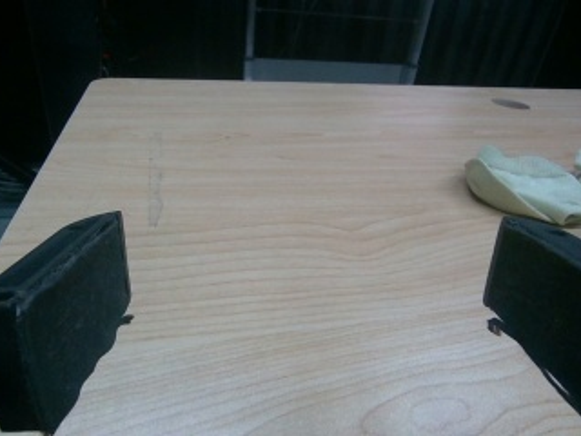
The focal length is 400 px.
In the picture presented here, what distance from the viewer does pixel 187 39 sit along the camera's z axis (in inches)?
51.70

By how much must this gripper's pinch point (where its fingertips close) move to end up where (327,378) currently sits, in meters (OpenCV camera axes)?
(0.011, 0.057, 0.044)

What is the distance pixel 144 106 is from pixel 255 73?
107.4 centimetres

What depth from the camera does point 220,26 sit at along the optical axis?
130.9cm

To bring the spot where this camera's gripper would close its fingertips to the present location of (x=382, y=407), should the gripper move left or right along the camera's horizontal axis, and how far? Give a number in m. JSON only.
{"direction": "right", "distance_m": 0.031}

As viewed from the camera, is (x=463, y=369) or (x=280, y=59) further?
(x=280, y=59)

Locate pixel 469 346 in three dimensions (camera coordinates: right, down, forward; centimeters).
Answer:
(8.0, 5.8, 18.1)

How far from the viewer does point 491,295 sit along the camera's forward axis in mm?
94

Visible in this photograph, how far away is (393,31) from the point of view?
56.29 inches

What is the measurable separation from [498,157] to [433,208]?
0.082 meters

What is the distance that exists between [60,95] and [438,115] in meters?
1.135

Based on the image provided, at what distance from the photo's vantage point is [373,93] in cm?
55.2

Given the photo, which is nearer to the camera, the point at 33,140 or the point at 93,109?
the point at 93,109

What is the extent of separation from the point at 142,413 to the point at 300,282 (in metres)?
0.096

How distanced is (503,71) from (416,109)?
132.2 centimetres

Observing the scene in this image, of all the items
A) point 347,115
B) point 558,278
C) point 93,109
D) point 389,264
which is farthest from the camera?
point 347,115

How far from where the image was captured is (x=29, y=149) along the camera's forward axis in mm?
1166

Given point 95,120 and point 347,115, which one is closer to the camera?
point 95,120

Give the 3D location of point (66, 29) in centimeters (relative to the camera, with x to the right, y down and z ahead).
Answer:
(-66.0, -55.4, 112.1)

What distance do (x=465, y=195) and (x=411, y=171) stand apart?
4.8cm

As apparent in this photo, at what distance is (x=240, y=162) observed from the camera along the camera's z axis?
0.319 metres

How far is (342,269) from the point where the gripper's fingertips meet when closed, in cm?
10.7

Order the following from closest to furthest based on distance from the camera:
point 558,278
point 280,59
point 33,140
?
point 558,278
point 33,140
point 280,59

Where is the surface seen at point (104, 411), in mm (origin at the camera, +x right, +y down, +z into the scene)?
(-66, 68, 135)

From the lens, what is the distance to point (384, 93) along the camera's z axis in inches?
21.93

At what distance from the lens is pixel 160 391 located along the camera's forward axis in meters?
0.144

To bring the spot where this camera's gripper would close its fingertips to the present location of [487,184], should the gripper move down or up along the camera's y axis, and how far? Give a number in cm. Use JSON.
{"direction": "up", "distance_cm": 3.1}
